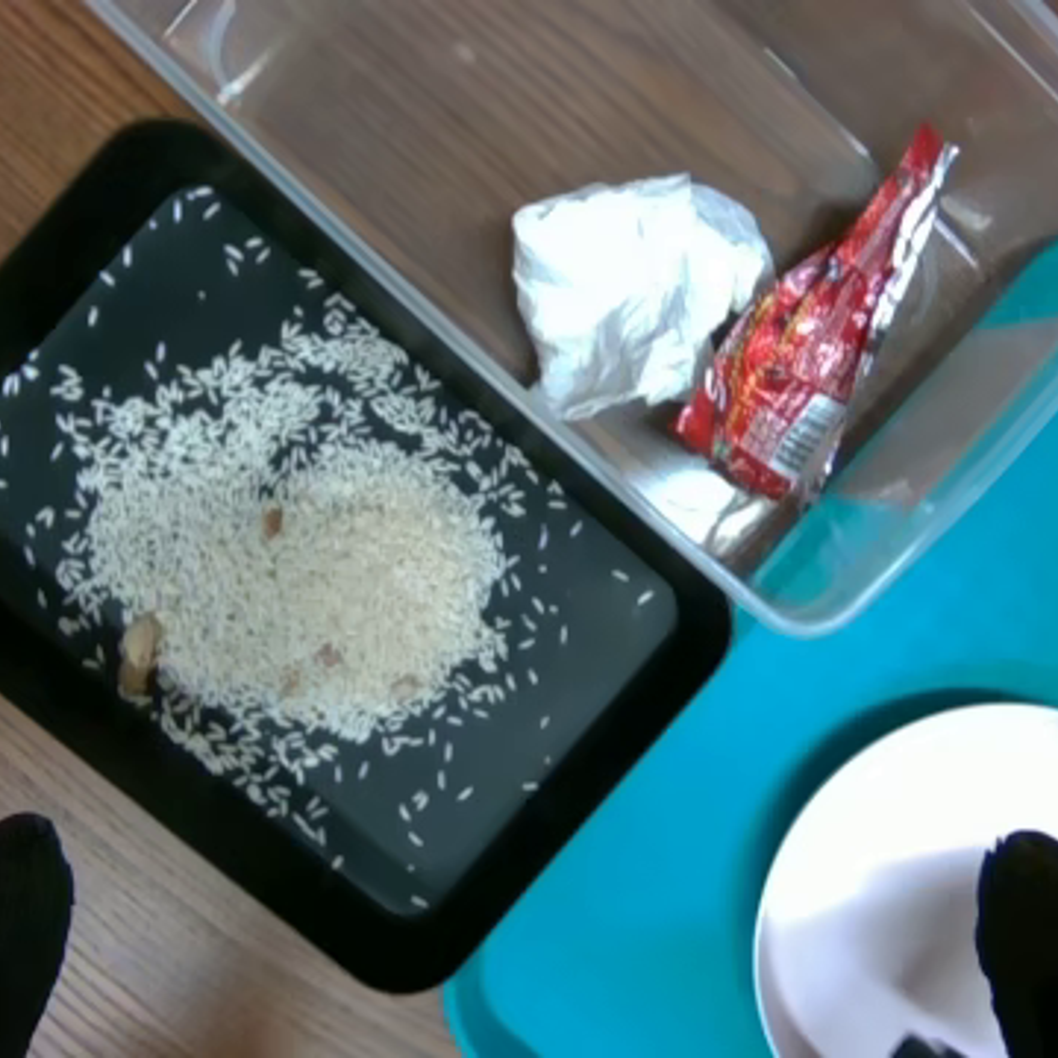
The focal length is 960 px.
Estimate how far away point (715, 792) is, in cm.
37.1
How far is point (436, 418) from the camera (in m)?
0.358
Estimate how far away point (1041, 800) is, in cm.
37.6
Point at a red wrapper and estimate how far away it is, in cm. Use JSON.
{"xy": [765, 412], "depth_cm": 33.8}
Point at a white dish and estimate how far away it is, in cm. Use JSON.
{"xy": [985, 774], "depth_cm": 37.3}
